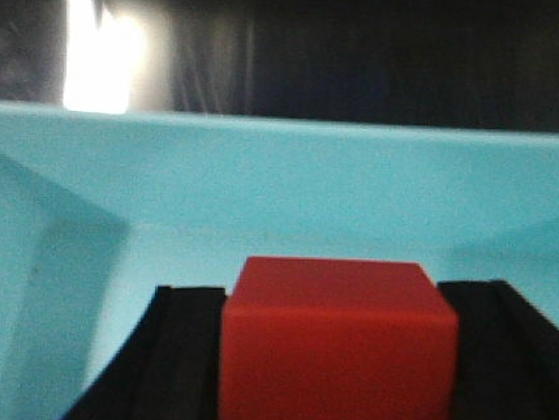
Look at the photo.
* **sensor-to-surface at <434, 98> distance:** 14.2 inches
* **camera depth of the red cube at <335, 363>:** 3.6 inches
* **depth reading for the light-blue tub at <302, 174>:** 10.6 inches
